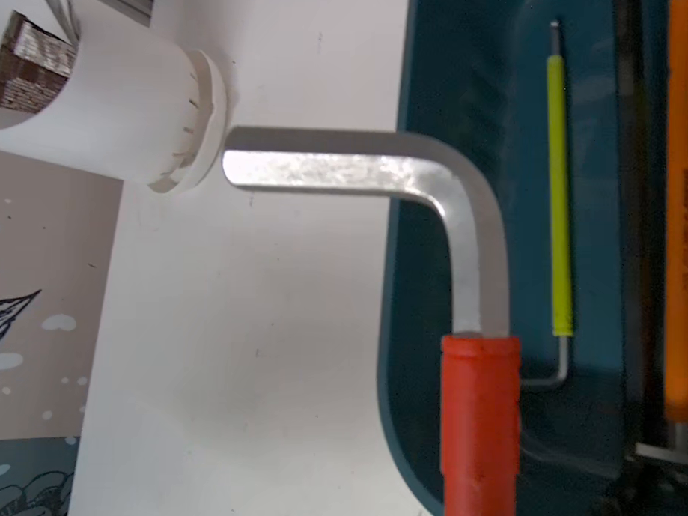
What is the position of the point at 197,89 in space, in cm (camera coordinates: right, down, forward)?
(-10.2, -11.5, 43.1)

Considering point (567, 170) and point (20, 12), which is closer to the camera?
point (567, 170)

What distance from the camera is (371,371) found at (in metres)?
0.284

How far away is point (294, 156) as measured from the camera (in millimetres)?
97

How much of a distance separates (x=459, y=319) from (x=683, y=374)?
12.4 cm

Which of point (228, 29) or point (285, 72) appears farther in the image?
point (228, 29)

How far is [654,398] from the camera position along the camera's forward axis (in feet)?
0.532

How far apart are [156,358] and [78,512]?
0.578 feet

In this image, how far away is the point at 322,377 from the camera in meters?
0.314

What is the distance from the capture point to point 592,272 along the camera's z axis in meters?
0.197

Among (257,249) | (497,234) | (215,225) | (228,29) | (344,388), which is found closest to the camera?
(497,234)

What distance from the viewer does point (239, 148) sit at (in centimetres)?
10.0

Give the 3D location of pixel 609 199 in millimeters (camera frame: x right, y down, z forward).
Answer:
(113, -24, 198)

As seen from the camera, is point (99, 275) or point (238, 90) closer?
point (238, 90)

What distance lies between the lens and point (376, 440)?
10.70 inches

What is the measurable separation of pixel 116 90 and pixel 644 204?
0.349 metres

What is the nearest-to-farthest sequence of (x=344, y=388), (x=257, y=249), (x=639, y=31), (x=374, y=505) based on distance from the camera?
(x=639, y=31) < (x=374, y=505) < (x=344, y=388) < (x=257, y=249)

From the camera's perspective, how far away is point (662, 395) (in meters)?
0.162

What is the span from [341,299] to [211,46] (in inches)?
11.12

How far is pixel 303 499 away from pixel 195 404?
5.47 inches

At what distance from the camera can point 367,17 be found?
1.139 ft

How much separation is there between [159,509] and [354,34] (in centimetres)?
35.8

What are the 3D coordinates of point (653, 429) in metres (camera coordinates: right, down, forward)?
(0.112, 0.058, 0.159)
